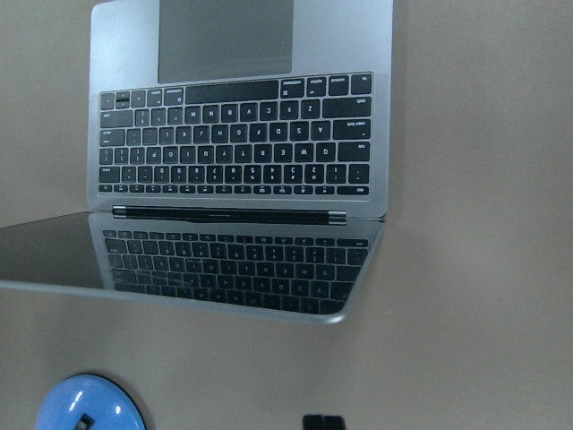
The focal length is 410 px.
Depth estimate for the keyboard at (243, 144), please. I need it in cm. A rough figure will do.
The camera is 38 cm from the keyboard at (243, 144).

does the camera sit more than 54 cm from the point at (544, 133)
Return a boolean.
False

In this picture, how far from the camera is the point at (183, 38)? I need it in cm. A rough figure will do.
Maybe 40 cm.

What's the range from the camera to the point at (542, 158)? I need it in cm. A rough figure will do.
The depth is 31 cm.

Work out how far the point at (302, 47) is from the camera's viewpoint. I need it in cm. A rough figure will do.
About 36 cm.

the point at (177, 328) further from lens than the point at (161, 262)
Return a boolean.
True

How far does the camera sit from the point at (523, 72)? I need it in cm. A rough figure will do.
It's roughly 32 cm from the lens.

